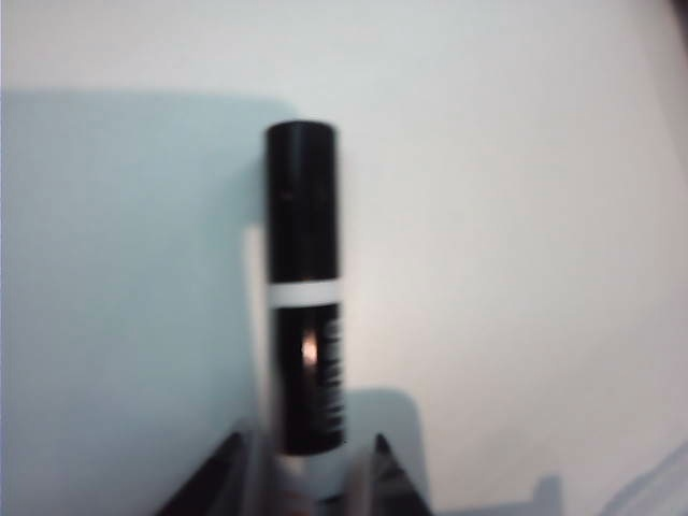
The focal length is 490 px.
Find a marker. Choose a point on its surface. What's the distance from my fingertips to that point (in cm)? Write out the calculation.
Where the fingertips would meet: at (305, 454), depth ≈ 9.5 cm
Marker: at (302, 167), depth ≈ 9.1 cm
Forward = object depth - fingertip depth = 9.1 - 9.5 = -0.4 cm
Right of the fingertips ≈ 0.0 cm
Down from the fingertips ≈ -5.5 cm
Total distance = √(forward² + right² + down²) = √((-0.4)² + 0.0² + (-5.5)²) = 5.5 cm
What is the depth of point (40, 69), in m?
0.097
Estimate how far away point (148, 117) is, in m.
0.101
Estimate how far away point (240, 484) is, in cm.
9.4
